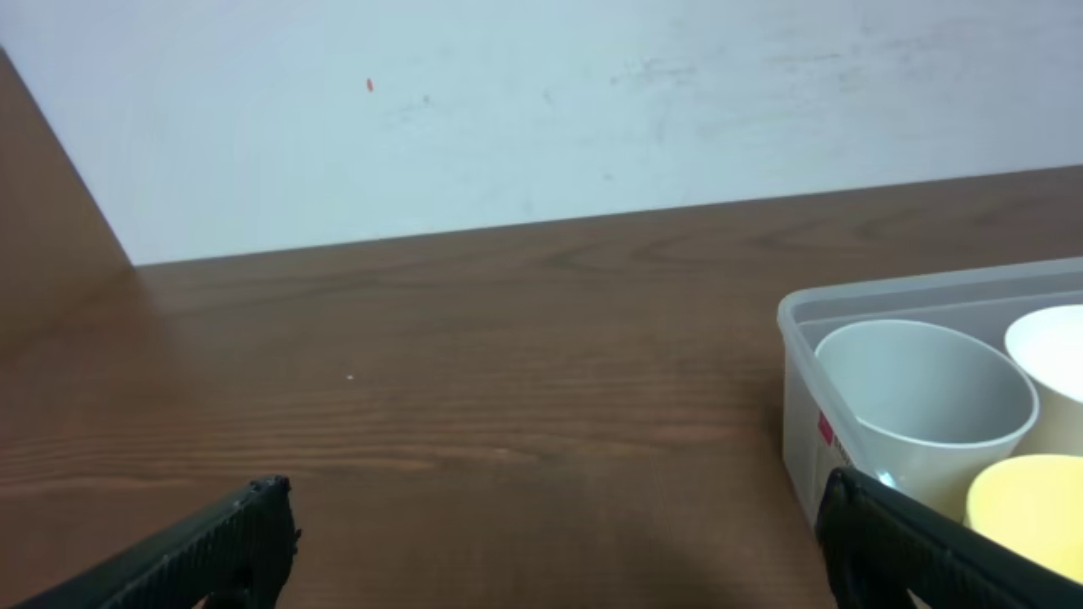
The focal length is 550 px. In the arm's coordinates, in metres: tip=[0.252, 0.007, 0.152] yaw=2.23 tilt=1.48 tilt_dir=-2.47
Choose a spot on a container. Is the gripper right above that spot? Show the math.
Container: pixel (972, 301)
Spot straight below the gripper: below the picture
Offset right in the picture ≈ 0.198 m
Offset up in the picture ≈ 0.162 m
Picture right, in the arm's axes = (cos(yaw), sin(yaw)) = (cos(2.23), sin(2.23)) = (-0.612, 0.790)
Picture up, in the arm's axes = (-sin(yaw), cos(yaw)) = (-0.790, -0.612)
Move = offset right × picture right + offset up × picture up = 0.198 × (-0.612, 0.790) + 0.162 × (-0.790, -0.612) = (-0.249, 0.057) m
New position = tip + move = (0.252, 0.007) + (-0.249, 0.057) = (0.003, 0.064) m
Distance to move = √((-0.249)² + 0.057²) = 0.255 m
Lined up (within 0.02 m)? 0.255 ≥ 0.02, so no
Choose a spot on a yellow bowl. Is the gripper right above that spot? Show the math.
Yellow bowl: pixel (1024, 498)
Spot straight below the gripper: below the picture
Offset right in the picture ≈ 0.148 m
Offset up in the picture ≈ 0.056 m
Picture right, in the arm's axes = (cos(yaw), sin(yaw)) = (cos(2.23), sin(2.23)) = (-0.612, 0.790)
Picture up, in the arm's axes = (-sin(yaw), cos(yaw)) = (-0.790, -0.612)
Move = offset right × picture right + offset up × picture up = 0.148 × (-0.612, 0.790) + 0.056 × (-0.790, -0.612) = (-0.135, 0.083) m
New position = tip + move = (0.252, 0.007) + (-0.135, 0.083) = (0.117, 0.090) m
Distance to move = √((-0.135)² + 0.083²) = 0.158 m
Lined up (within 0.02 m)? 0.158 ≥ 0.02, so no
